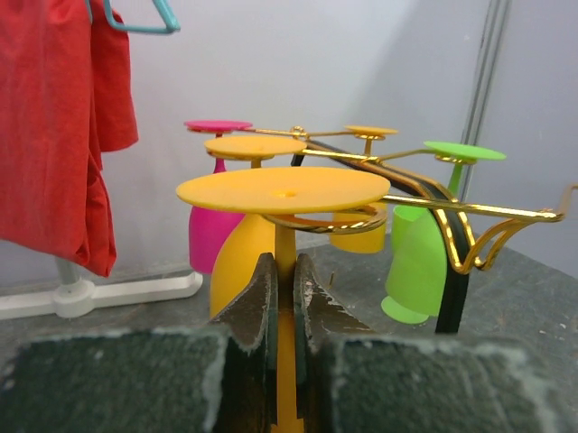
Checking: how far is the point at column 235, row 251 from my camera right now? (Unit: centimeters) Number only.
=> 27.2
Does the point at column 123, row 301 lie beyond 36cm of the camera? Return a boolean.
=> True
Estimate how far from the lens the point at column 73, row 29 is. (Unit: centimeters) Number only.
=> 26.1
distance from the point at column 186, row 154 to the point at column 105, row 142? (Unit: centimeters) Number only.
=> 26.7
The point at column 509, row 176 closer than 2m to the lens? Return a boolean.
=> True
